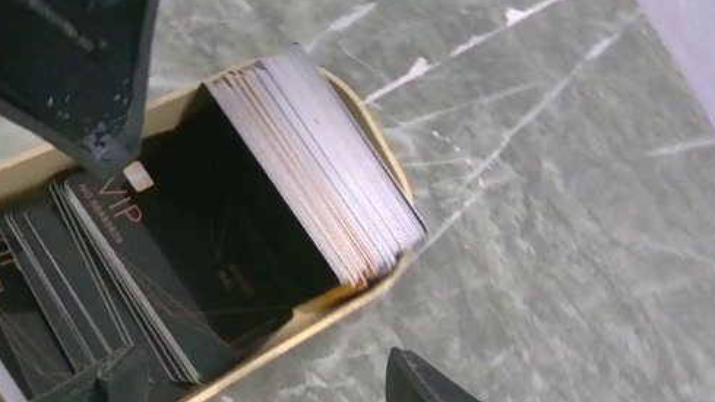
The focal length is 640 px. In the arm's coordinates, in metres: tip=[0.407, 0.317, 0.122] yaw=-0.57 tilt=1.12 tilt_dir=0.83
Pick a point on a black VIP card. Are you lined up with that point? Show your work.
Black VIP card: pixel (25, 328)
Going straight down, the gripper lands at: (193, 386)
Gap right in the picture ≈ -0.059 m
Gap up in the picture ≈ 0.020 m
Picture right, in the arm's axes = (cos(yaw), sin(yaw)) = (cos(-0.57), sin(-0.57)) = (0.842, -0.540)
Picture up, in the arm's axes = (-sin(yaw), cos(yaw)) = (0.540, 0.842)
Move = gap right * picture right + gap up * picture up = -0.059 * (0.842, -0.540) + 0.020 * (0.540, 0.842) = (-0.039, 0.049) m
Target = tip + move = (0.407, 0.317) + (-0.039, 0.049) = (0.368, 0.366) m
Distance to move = sqrt((-0.039)^2 + 0.049^2) = 0.063 m
Lined up (within 0.02 m)? 0.063 >= 0.02, so no
